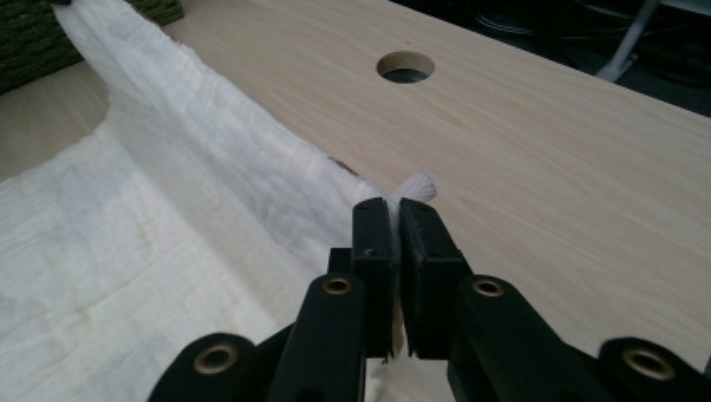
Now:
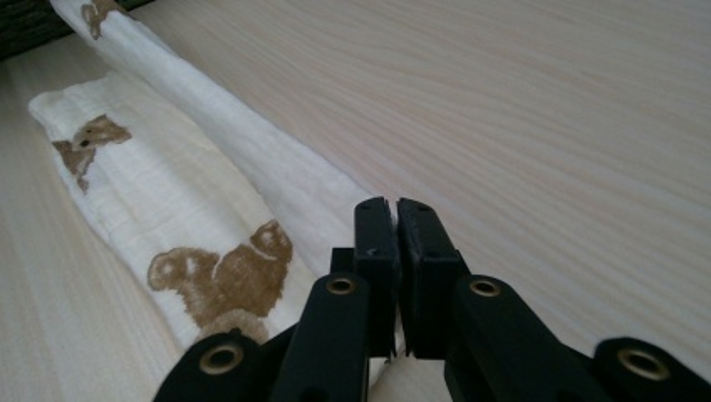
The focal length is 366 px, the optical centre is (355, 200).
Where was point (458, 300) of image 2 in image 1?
on the gripper
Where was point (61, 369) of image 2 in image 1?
out of view
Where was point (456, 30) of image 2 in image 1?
[341, 136]
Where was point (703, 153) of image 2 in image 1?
[563, 320]
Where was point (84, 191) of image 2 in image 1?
out of view
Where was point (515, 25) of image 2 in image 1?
[403, 130]
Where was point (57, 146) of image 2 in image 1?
out of view
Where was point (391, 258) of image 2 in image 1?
on the gripper
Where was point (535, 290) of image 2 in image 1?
out of view
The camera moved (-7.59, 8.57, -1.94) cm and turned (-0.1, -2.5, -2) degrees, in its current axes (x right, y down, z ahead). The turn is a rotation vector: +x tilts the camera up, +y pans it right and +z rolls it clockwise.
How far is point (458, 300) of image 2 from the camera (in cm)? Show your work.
In image 1: it moves with the camera, so can't triangulate
Depth by eye ≈ 6.7 cm
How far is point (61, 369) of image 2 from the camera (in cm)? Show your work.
In image 1: out of view, so can't triangulate
Depth by eye ≈ 15.1 cm
